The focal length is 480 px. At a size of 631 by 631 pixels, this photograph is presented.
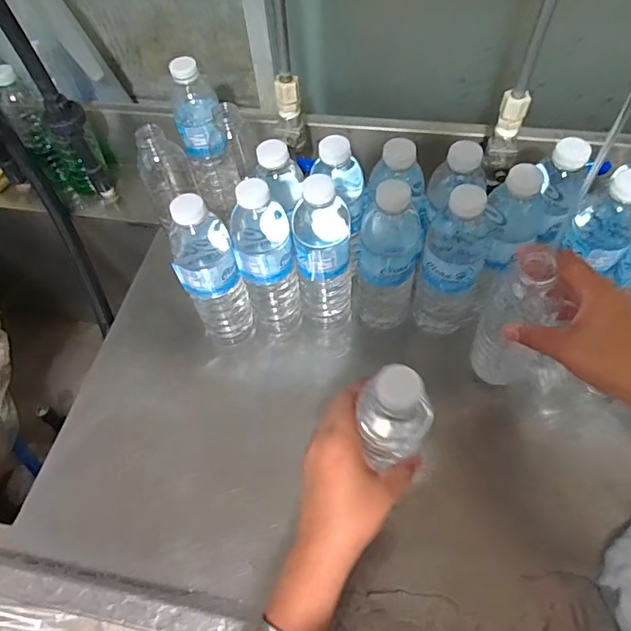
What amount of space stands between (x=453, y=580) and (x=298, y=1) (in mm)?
698

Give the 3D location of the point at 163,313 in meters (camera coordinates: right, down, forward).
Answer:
(-0.191, -0.002, 0.608)

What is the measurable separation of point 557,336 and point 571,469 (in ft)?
0.775

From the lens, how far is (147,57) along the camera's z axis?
2.582ft

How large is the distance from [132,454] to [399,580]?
30.2 centimetres

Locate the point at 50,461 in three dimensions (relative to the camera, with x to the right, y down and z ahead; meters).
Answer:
(-0.290, 0.160, 0.528)

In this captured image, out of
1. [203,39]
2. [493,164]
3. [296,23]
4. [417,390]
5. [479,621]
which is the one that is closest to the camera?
[417,390]

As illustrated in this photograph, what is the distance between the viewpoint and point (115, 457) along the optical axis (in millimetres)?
522

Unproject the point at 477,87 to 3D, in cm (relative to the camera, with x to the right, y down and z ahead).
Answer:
(22.5, -31.7, 67.2)

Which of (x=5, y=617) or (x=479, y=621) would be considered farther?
(x=5, y=617)

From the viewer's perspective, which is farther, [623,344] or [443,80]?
[443,80]

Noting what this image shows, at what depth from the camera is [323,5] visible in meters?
0.645

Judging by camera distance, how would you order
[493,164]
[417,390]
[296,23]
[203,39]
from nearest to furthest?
[417,390]
[493,164]
[296,23]
[203,39]

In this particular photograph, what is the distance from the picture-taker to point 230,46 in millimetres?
729

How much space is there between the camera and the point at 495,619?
0.428 meters

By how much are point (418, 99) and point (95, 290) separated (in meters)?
0.557

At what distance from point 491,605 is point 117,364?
1.531 ft

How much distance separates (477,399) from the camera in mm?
563

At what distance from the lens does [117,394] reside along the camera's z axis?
56.2cm

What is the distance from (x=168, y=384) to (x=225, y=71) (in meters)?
0.514

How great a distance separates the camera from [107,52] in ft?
2.569

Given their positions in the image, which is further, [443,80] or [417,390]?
[443,80]

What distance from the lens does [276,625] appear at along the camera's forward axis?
0.332 meters
